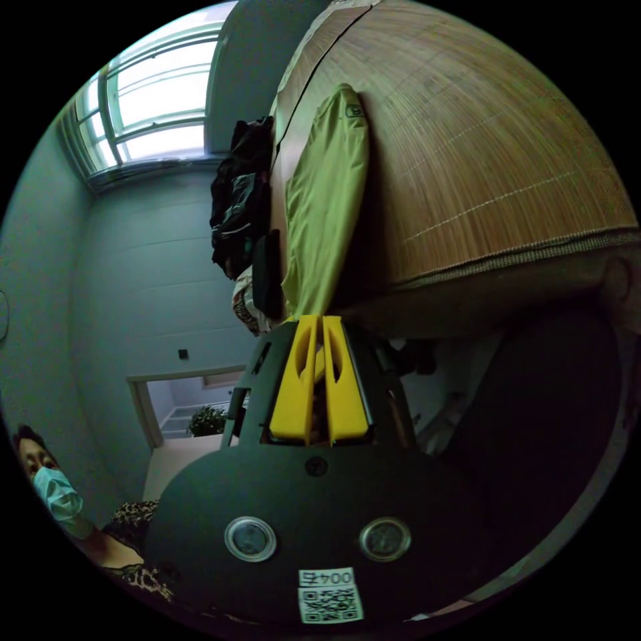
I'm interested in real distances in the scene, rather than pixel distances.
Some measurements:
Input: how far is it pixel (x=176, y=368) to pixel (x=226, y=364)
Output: 0.76 m.
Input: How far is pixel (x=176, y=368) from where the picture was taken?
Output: 2.11 m.
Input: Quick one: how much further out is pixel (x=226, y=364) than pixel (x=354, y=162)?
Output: 2.21 m.
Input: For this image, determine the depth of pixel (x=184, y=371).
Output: 2.16 m.
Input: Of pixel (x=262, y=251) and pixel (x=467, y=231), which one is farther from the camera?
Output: Pixel (x=262, y=251).
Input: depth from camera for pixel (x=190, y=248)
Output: 2.11 m.
